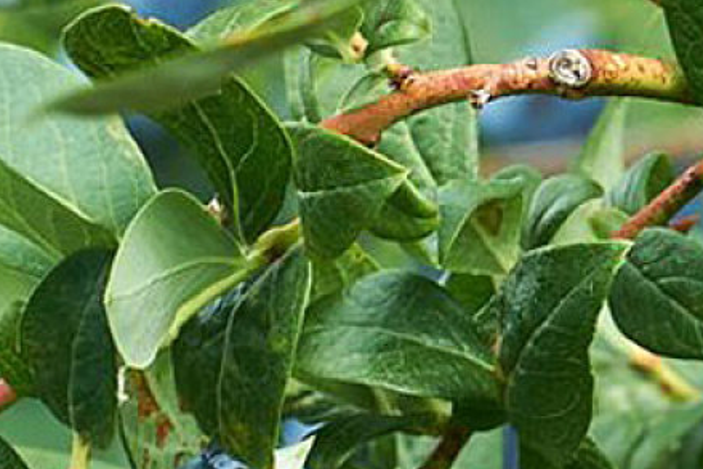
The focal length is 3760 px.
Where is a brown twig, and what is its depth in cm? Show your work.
Position in the image: (516, 82)
Opposite edges: (324, 124), (676, 66)
Span in pixels = sqrt((676 - 324)**2 + (124 - 66)**2) = 357 px
Actual span ~ 3.6 cm
Depth = focal length * actual span / span in pixels = 3760 * 3.6 / 357 = 37.9 cm
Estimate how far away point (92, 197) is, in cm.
38.3
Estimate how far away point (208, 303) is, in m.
0.381
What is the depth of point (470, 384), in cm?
38.2
